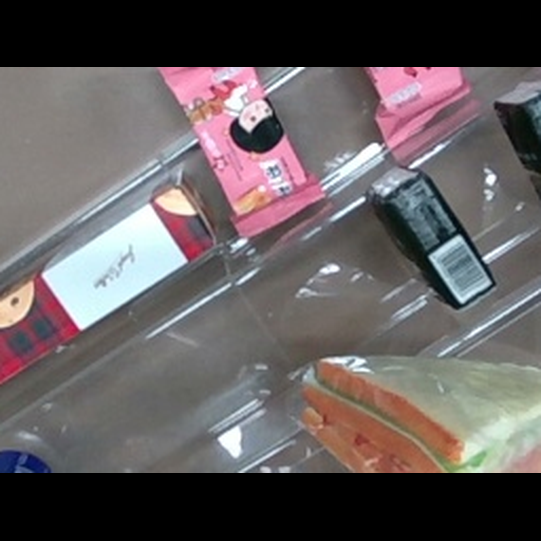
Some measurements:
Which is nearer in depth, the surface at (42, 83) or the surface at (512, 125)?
the surface at (512, 125)
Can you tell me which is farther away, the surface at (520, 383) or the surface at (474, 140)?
the surface at (474, 140)
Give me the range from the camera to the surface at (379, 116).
509mm
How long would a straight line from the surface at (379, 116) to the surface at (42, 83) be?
223mm
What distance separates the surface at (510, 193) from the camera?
572mm
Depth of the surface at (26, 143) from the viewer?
547mm
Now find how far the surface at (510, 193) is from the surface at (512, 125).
132mm
